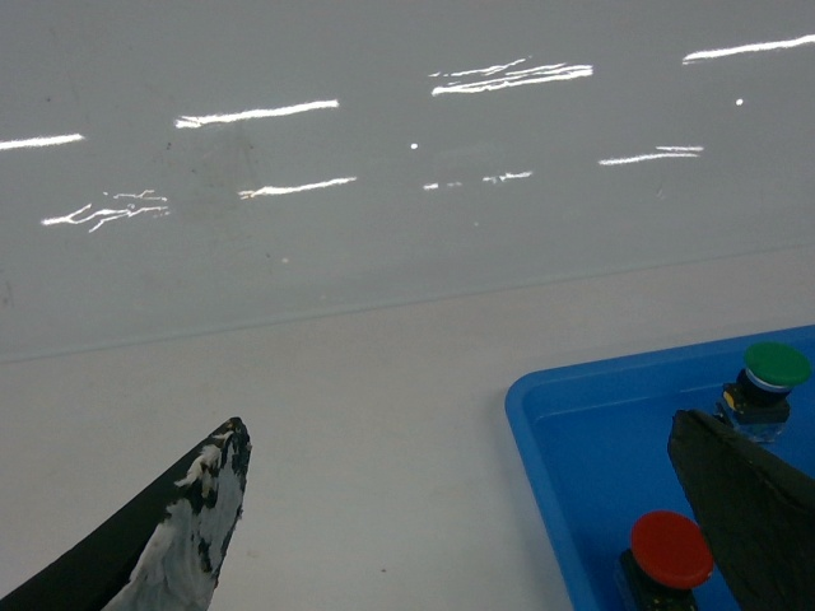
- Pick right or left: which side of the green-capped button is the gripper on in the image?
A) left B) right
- A) left
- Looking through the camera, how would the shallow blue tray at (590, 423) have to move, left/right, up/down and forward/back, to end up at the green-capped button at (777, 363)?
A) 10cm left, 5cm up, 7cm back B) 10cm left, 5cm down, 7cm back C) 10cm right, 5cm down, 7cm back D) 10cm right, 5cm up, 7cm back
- D) 10cm right, 5cm up, 7cm back
